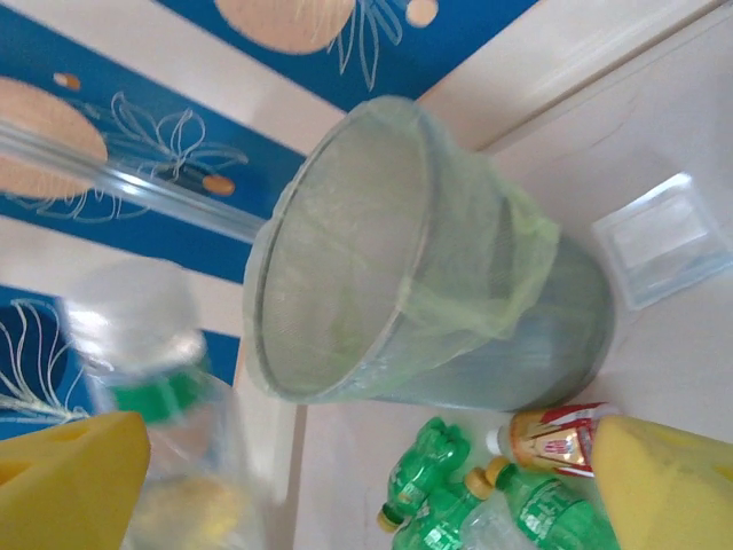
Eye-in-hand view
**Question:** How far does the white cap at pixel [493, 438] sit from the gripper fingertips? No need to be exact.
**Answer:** 17 in in a straight line.

